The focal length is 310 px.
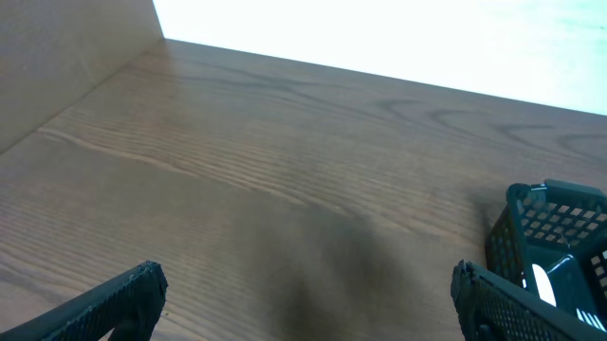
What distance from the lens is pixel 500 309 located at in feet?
0.238

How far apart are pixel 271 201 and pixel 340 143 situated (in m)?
0.148

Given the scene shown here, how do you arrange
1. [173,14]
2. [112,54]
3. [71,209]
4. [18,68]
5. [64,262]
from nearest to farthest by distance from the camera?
[64,262]
[71,209]
[18,68]
[112,54]
[173,14]

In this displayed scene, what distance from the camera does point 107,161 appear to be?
440mm

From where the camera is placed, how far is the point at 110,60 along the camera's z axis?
585 mm

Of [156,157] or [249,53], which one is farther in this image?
[249,53]

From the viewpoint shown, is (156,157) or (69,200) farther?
(156,157)

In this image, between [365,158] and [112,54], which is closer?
[365,158]

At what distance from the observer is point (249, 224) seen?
0.376 meters

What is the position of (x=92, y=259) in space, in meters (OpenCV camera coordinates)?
(-0.238, 0.098, 0.340)

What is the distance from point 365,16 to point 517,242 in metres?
0.438

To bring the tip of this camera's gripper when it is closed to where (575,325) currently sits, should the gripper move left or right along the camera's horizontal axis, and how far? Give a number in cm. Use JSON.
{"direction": "right", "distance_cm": 5.2}

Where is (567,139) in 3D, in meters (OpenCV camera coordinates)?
(0.424, -0.051, 0.495)

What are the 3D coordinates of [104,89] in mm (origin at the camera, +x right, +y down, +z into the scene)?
(-370, -150, 561)

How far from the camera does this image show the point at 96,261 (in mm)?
338

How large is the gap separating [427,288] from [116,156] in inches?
17.69

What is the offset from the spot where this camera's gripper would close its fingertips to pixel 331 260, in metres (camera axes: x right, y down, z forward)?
(0.029, 0.066, 0.251)

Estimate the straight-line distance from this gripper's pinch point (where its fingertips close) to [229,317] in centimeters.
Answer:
24.7

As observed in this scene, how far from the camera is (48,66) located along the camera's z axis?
0.481 meters

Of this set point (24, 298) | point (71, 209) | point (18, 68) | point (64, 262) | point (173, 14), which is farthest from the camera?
point (173, 14)

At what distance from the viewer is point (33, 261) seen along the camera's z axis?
0.336 meters

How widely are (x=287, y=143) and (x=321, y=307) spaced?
0.246 meters

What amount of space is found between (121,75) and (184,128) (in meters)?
0.226

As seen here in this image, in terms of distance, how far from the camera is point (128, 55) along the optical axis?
623 mm

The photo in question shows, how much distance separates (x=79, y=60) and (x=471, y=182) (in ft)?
2.177

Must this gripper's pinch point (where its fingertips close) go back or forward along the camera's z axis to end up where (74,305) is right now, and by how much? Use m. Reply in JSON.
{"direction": "back", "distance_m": 0.029}

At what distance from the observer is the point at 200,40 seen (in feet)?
2.237
